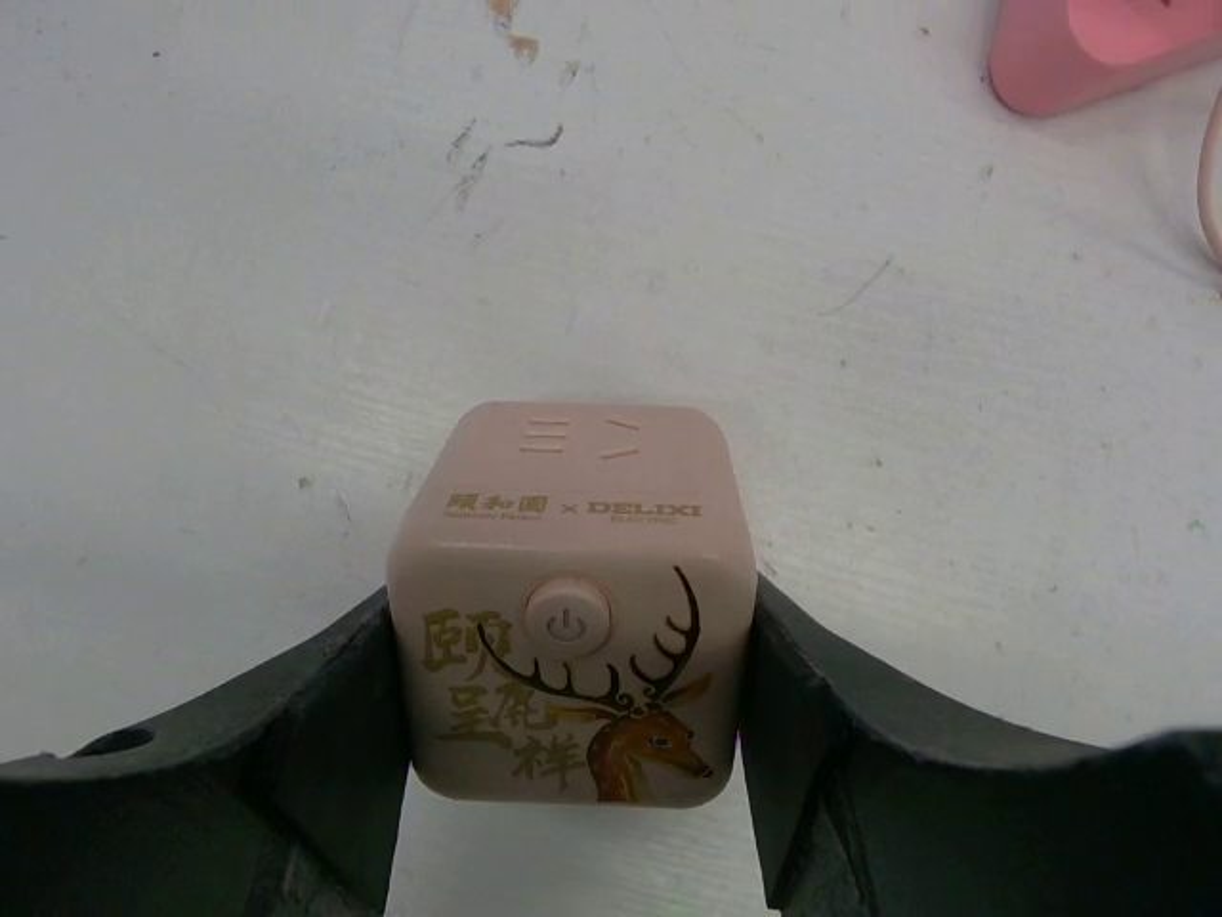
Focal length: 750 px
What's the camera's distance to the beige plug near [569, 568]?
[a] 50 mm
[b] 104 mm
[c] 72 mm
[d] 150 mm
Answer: b
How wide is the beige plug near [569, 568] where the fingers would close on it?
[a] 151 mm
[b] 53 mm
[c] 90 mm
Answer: b
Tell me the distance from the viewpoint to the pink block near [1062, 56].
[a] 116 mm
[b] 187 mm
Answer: b
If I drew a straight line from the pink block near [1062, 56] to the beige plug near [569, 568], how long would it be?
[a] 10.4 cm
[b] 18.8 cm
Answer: b
